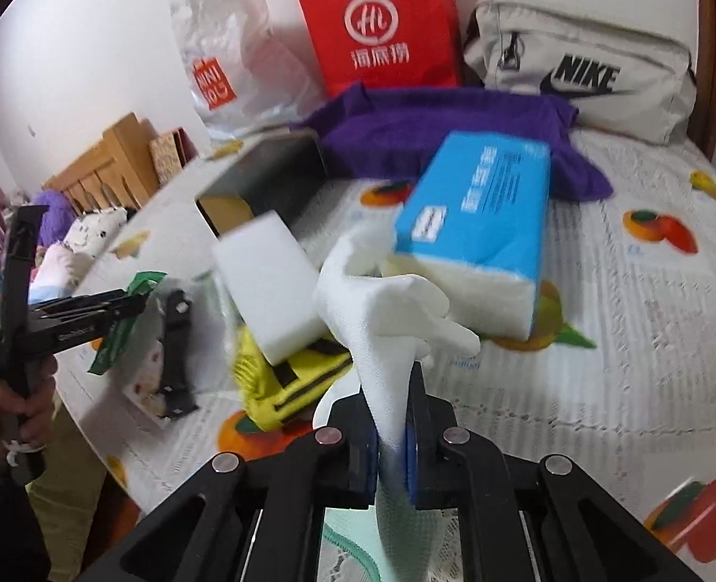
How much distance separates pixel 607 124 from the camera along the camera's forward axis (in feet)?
1.01

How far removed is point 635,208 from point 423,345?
0.27 meters

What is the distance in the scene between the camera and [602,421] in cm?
13.0

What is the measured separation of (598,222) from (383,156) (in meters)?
0.21

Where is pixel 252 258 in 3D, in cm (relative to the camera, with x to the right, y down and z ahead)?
(-6.1, -1.9, 18.3)

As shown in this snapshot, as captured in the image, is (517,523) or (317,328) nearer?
(517,523)

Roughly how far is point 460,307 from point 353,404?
0.347 ft

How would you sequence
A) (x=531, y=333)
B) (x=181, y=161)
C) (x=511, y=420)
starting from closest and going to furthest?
(x=511, y=420) < (x=531, y=333) < (x=181, y=161)

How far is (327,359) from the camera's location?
0.599 feet

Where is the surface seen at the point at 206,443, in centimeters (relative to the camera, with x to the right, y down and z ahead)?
(-10.1, 9.8, 18.3)

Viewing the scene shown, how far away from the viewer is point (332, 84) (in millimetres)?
493

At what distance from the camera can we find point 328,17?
0.39m

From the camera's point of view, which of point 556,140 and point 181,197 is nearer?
point 556,140

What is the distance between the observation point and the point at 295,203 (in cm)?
30.8

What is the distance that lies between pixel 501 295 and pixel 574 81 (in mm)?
370

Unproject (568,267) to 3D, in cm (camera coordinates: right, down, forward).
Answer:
(14.9, -1.6, 20.0)

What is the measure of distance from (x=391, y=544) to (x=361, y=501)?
43 millimetres

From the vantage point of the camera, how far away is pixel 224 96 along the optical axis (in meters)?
0.46

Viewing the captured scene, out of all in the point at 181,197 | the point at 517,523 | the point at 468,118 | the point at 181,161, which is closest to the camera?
the point at 517,523

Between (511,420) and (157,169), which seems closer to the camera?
(511,420)

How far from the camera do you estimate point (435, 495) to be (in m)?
0.06

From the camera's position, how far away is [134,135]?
781 millimetres

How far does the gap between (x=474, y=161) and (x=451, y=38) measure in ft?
1.09
